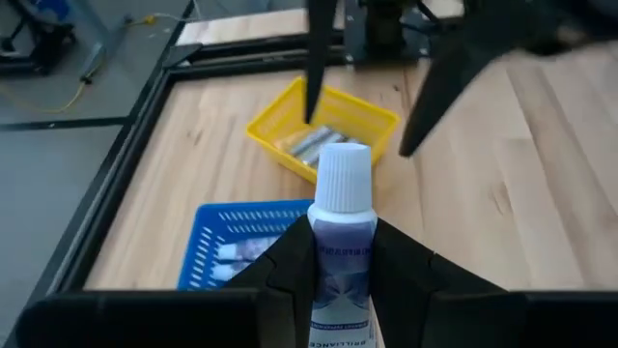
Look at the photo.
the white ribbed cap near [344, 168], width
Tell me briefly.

Roughly 0.6 inches.

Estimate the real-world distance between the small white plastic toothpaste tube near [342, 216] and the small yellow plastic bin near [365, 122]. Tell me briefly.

Around 12.2 inches, point to point.

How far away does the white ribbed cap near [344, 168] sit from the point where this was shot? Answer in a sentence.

The camera is 3.6 inches from the white ribbed cap near [344, 168].

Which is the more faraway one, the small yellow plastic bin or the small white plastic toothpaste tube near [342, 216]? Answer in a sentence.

I'd go with the small yellow plastic bin.

